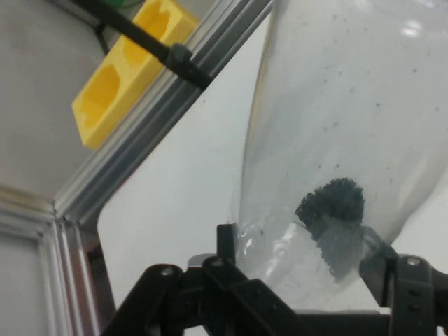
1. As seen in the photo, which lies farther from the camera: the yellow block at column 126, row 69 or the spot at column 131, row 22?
yellow block at column 126, row 69
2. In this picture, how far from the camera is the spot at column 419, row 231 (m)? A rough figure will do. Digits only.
0.33
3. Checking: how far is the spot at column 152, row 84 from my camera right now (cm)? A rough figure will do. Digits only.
77
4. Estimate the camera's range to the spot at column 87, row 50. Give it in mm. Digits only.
2043
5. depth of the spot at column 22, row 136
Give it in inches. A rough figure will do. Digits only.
46
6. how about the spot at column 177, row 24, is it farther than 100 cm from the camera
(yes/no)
no
